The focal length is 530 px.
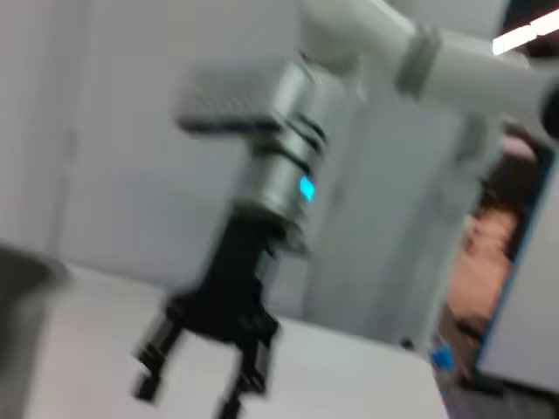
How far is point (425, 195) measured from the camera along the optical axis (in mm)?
858

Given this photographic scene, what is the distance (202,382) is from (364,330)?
0.389 m

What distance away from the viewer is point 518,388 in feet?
8.287

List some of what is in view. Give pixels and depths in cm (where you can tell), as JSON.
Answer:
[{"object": "pale wall", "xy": [105, 157], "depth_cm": 79.3}, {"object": "bright light strip", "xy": [527, 35]}]

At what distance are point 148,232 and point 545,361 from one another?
2306mm

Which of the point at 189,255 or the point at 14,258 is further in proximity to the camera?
the point at 189,255

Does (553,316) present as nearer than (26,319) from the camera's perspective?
No

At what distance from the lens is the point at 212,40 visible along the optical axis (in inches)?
29.69

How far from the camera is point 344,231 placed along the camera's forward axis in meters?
0.833

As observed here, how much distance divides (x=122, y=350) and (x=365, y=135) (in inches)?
17.81

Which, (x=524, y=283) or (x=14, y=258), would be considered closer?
(x=14, y=258)

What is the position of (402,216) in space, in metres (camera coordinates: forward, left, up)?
(0.852, -0.205, -0.006)

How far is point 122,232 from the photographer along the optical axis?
822mm

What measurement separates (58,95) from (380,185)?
0.481 metres

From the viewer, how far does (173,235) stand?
0.822m

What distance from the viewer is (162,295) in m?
0.788

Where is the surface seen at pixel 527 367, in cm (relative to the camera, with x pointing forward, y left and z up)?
(249.6, -118.0, -71.6)

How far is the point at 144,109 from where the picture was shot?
77.7 centimetres
